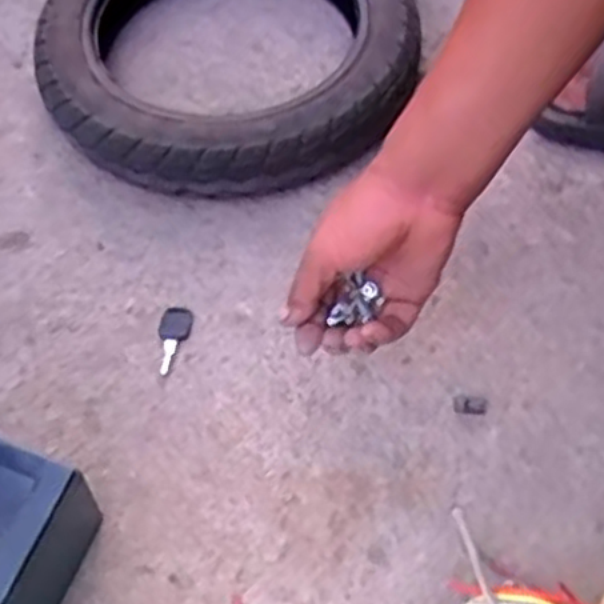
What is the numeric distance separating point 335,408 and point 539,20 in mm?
322

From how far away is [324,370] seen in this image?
695 millimetres

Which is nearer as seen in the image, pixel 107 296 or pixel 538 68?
pixel 538 68

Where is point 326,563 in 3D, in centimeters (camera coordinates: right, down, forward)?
(1.6, 18.0, 61.3)

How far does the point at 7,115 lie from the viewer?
849 mm

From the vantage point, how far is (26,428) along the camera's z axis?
26.08 inches

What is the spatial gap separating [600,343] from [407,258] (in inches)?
7.77

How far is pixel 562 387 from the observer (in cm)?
66.6

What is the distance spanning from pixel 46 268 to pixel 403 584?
15.38 inches

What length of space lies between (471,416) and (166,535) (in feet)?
0.78

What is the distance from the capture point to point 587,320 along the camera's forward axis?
694mm

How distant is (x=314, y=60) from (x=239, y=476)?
0.45m

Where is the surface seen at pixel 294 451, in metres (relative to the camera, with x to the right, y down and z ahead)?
(-0.006, 0.111, 0.660)

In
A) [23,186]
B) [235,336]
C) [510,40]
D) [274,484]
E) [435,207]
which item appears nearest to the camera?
[510,40]

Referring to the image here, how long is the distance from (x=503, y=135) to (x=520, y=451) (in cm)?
23.9

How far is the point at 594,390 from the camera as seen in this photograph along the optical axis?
2.174 ft

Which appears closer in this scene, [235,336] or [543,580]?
[543,580]

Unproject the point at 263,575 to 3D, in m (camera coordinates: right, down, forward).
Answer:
(-0.027, 0.188, 0.610)

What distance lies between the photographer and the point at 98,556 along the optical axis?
24.21 inches

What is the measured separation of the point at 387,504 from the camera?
0.63m

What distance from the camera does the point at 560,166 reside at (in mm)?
787

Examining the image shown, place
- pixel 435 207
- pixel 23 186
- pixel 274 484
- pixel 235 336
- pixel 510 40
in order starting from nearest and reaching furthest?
1. pixel 510 40
2. pixel 435 207
3. pixel 274 484
4. pixel 235 336
5. pixel 23 186

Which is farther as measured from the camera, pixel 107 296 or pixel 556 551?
pixel 107 296
